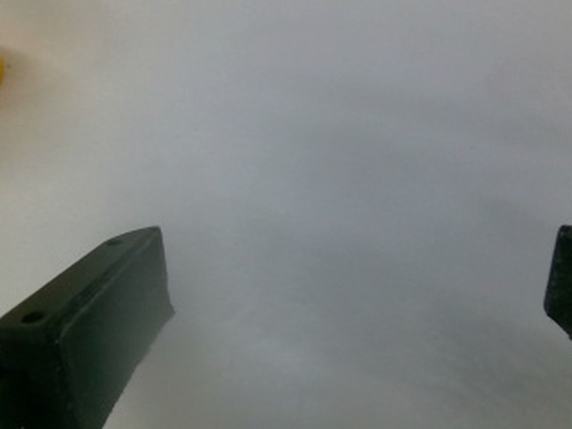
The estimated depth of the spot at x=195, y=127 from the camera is 7 in.
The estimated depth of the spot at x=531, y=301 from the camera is 5 in.
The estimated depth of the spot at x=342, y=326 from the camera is 5 in.
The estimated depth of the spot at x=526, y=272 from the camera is 5 in.
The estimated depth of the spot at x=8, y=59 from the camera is 8 in.
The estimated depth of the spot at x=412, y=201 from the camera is 6 in.
